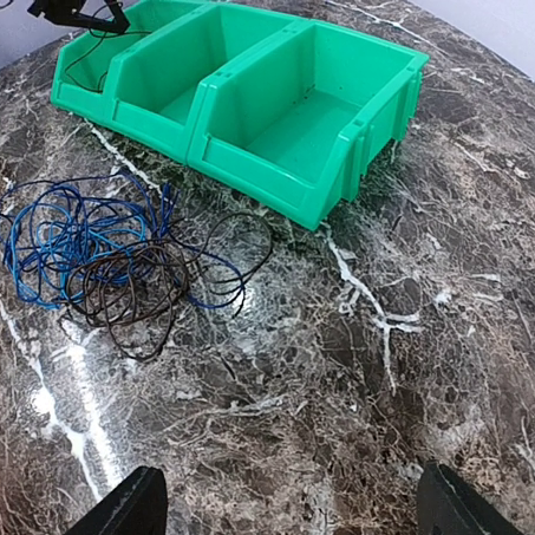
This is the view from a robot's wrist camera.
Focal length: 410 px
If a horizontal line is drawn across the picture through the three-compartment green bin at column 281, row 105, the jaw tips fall below it.
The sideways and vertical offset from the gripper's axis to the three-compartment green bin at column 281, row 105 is 1.0 cm left and 8.5 cm up.
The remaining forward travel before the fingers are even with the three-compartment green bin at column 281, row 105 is 32.8 cm.
